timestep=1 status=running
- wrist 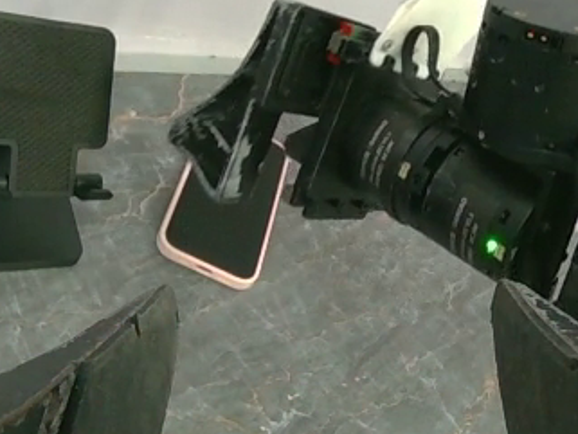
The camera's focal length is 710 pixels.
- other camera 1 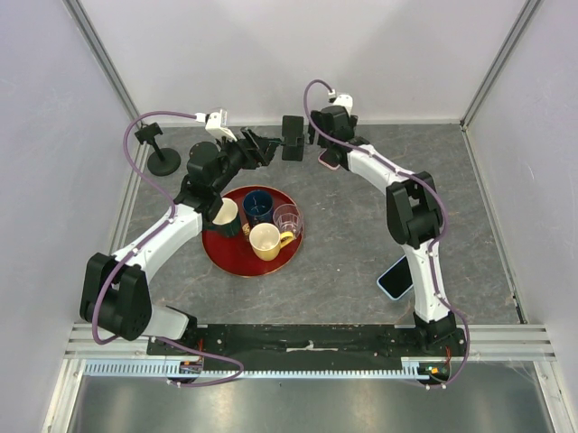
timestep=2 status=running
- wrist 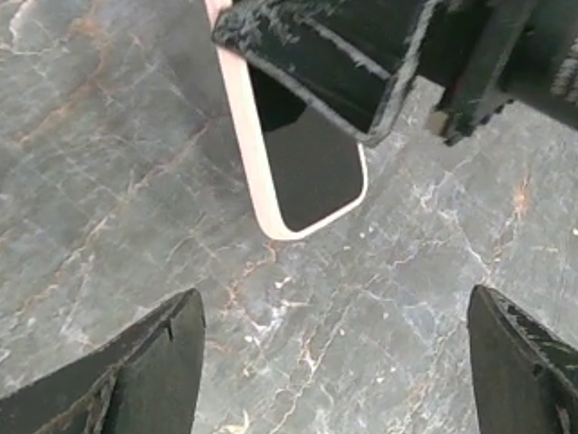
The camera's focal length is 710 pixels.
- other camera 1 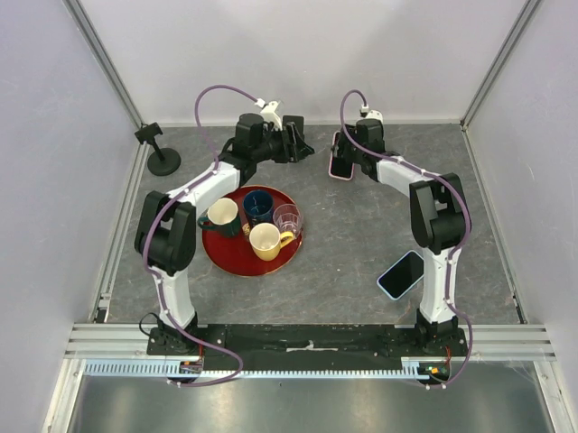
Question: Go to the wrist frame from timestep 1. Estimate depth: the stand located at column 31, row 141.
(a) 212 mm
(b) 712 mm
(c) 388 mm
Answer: c

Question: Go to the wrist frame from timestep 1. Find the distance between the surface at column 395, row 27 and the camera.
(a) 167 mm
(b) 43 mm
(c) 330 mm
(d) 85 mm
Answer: c

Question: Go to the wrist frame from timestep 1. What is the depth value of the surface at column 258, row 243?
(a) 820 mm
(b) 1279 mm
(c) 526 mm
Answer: c

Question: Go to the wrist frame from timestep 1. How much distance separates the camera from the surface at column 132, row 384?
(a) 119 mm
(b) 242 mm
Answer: a

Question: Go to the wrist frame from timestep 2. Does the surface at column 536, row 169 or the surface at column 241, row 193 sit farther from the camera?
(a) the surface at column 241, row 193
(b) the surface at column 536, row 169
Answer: b

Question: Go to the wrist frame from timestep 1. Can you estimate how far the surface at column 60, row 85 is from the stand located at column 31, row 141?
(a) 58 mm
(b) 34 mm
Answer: b

